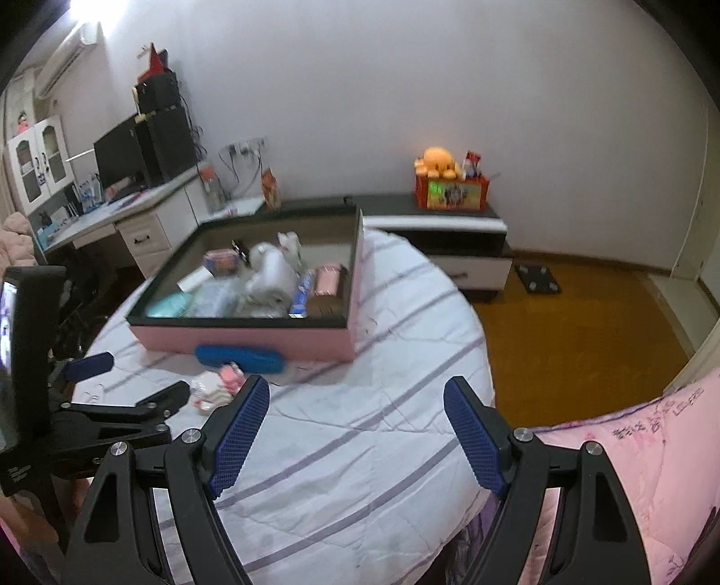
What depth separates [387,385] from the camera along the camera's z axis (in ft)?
0.774

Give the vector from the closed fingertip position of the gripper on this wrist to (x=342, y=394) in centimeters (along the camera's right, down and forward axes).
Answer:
(-1.1, 3.9, 10.4)

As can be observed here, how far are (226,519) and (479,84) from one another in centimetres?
157.5

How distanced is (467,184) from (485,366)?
1.085 meters

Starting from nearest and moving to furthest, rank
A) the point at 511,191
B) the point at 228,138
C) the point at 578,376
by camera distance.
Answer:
the point at 578,376, the point at 228,138, the point at 511,191

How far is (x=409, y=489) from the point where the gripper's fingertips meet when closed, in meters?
0.109

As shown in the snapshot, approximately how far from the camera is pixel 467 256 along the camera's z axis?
1.113m

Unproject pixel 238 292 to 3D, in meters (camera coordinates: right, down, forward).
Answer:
(-0.139, -0.019, 0.313)

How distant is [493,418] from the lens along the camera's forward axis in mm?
81

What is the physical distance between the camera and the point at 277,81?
946 millimetres

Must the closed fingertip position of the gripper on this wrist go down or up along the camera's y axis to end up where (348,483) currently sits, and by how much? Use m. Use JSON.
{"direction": "down", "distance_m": 0.092}

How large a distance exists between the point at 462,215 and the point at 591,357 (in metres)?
0.936

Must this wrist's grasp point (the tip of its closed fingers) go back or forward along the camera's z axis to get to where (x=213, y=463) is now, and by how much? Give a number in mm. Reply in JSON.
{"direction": "back", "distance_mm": 65}

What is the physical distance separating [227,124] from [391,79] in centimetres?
84.3

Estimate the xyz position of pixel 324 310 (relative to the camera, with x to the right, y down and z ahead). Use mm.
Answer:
(-30, 2, 275)

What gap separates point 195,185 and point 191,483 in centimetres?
148.2

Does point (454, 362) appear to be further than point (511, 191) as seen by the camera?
No

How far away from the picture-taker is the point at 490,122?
1012mm

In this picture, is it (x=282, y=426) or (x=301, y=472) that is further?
(x=282, y=426)

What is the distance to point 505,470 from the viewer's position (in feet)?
0.208

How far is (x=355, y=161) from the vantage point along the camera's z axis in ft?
4.063

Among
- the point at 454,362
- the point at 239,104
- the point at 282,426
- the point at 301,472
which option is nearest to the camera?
the point at 301,472

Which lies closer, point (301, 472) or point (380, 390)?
point (301, 472)

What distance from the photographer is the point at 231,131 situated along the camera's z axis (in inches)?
43.94

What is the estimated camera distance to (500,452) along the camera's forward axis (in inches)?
2.61

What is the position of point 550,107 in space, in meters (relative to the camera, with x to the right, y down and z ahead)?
(1.005, -1.028, 0.863)

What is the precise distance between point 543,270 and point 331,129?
1.438 m
